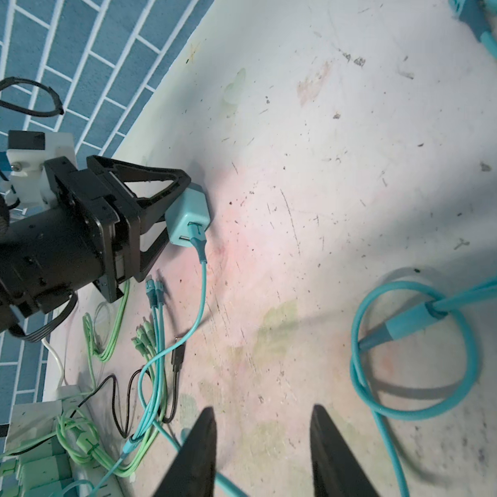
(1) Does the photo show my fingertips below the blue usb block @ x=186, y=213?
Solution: yes
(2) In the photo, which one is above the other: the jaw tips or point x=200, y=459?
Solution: the jaw tips
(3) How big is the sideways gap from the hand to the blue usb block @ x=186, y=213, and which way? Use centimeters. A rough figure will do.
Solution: left 6 cm
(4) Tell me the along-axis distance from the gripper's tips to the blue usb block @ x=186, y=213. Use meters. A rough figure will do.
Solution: 0.18 m
